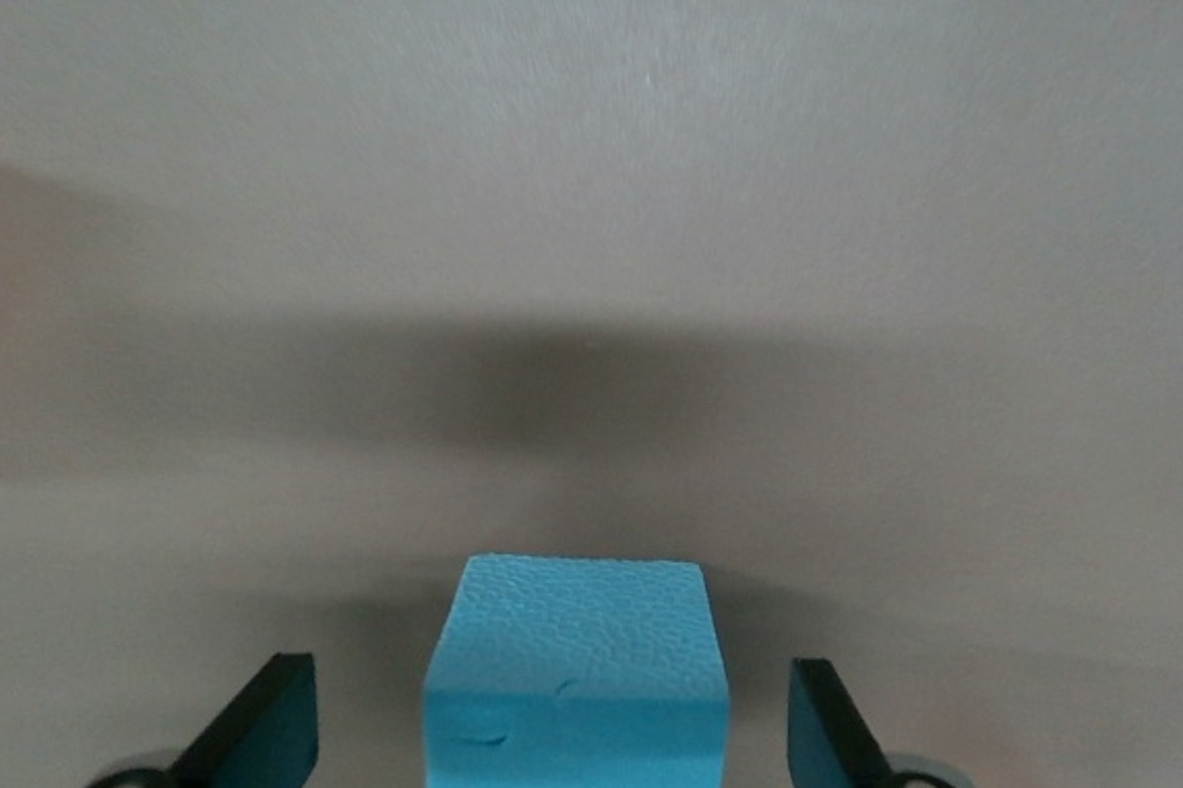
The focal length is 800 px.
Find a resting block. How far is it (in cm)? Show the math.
Location: (573, 683)
Edges: (425, 707), (726, 707)
Size in pixels = 726 - 425 = 301 px
Actual size ~ 5.5 cm
Depth = focal length * actual size / size in pixels = 800 * 5.5 / 301 = 14.6 cm
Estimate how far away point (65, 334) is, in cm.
18.8
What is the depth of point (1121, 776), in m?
0.22
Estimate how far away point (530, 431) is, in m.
0.20
